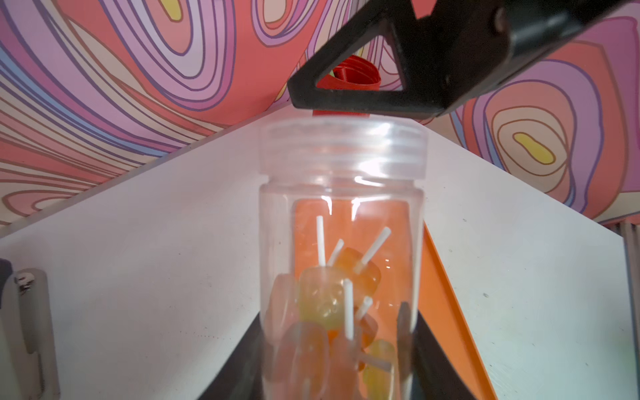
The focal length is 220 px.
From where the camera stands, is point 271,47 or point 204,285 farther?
point 271,47

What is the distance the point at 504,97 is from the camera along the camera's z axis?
1.629ft

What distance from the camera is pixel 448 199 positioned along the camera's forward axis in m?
0.429

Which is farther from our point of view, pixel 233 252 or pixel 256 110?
pixel 256 110

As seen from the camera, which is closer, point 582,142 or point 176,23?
point 176,23

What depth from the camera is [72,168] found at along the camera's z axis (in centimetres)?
33.3

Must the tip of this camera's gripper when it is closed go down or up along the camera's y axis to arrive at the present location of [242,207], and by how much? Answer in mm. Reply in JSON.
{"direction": "up", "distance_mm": 34}

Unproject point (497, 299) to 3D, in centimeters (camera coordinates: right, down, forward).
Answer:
(25.2, 13.8, 31.9)

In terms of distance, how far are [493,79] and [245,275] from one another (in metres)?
0.301

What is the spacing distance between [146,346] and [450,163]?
0.580m

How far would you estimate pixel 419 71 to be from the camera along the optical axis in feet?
0.394

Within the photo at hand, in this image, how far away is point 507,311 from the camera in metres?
0.311

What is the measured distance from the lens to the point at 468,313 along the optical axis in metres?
0.302

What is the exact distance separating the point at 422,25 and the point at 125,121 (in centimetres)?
43.5

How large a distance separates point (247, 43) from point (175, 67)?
0.144 meters

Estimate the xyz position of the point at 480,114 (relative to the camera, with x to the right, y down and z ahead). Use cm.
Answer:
(38.6, -18.7, 54.4)

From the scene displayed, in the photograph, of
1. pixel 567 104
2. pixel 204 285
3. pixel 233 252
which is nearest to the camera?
pixel 204 285

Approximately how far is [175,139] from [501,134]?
0.715 metres

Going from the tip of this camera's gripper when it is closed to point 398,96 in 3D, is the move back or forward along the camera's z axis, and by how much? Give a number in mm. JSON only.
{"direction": "forward", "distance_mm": 25}

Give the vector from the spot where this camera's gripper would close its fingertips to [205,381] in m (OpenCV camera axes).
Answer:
(-0.118, 0.125, 0.131)

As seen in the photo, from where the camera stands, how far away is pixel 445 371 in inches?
2.49

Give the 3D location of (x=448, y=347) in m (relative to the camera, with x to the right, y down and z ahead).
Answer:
(0.154, 0.171, 0.271)

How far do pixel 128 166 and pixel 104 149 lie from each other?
0.143 feet

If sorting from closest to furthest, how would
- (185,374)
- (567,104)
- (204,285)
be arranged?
(185,374), (204,285), (567,104)

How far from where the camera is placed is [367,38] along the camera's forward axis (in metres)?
0.123

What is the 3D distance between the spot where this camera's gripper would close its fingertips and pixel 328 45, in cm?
12.9

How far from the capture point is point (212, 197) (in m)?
0.361
